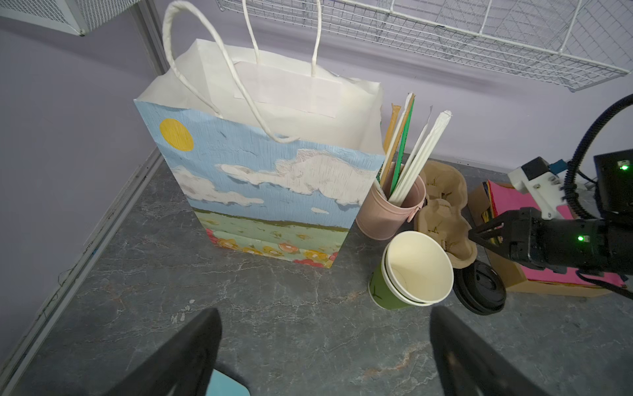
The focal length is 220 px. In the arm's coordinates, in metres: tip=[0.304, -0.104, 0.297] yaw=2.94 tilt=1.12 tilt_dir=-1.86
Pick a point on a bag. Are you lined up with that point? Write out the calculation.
Bag: pixel (264, 128)
Where the gripper would land if it went straight down: (285, 361)
Error right in the picture ≈ -0.040 m
Error up in the picture ≈ 0.129 m
Picture right, in the arm's axes = (cos(yaw), sin(yaw)) = (cos(2.94), sin(2.94)) = (-0.980, 0.200)
Picture up, in the arm's axes = (-sin(yaw), cos(yaw)) = (-0.200, -0.980)
Move = error right × picture right + error up × picture up = -0.040 × (-0.980, 0.200) + 0.129 × (-0.200, -0.980) = (0.013, -0.134) m
Target = tip + move = (0.304, -0.104) + (0.013, -0.134) = (0.317, -0.238) m
Length of the move = √(0.013² + (-0.134)²) = 0.135 m
Lined up (within 0.02 m)? 0.135 ≥ 0.02, so no
